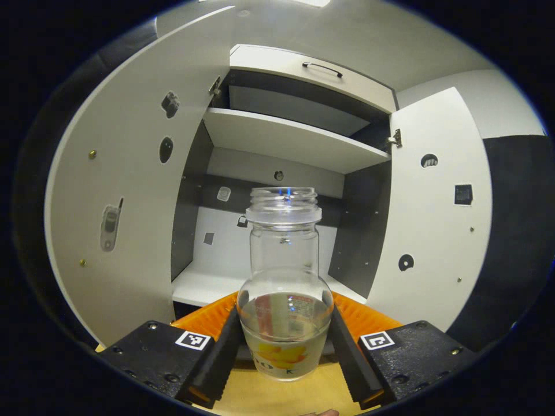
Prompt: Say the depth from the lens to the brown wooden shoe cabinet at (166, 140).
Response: The camera can't see the brown wooden shoe cabinet from here.

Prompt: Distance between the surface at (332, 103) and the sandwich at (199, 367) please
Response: I don't see a sandwich.

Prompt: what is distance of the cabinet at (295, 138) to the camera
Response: 16.9 inches

